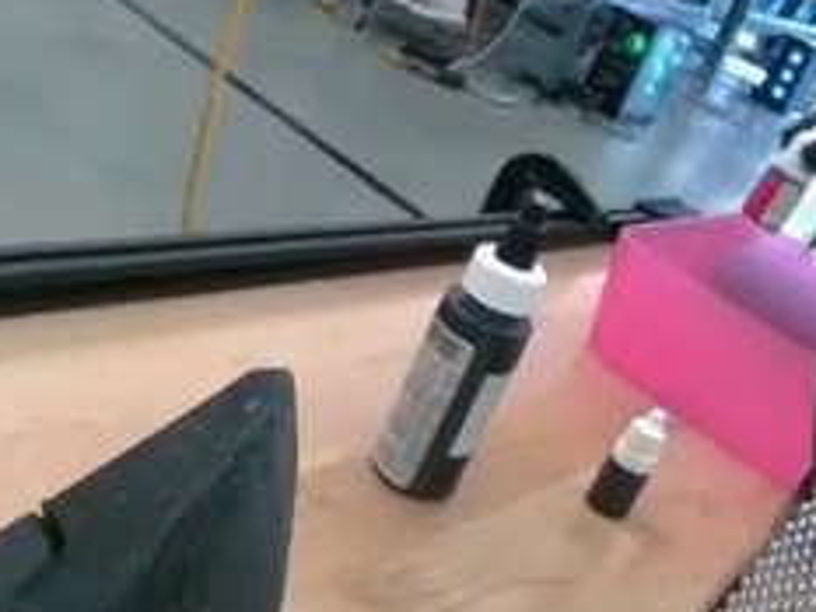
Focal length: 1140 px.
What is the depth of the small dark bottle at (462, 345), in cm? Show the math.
Physical size ≈ 3.4 cm
Edge pixels: (428, 329), (513, 369)
Size in pixels = √((513 - 428)² + (369 - 329)²) = 94 px
Depth = focal length · physical size / size in pixels = 1140 · 3.4 / 94 = 41.2 cm
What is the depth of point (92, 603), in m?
0.063
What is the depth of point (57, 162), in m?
2.518
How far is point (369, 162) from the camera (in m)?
3.356
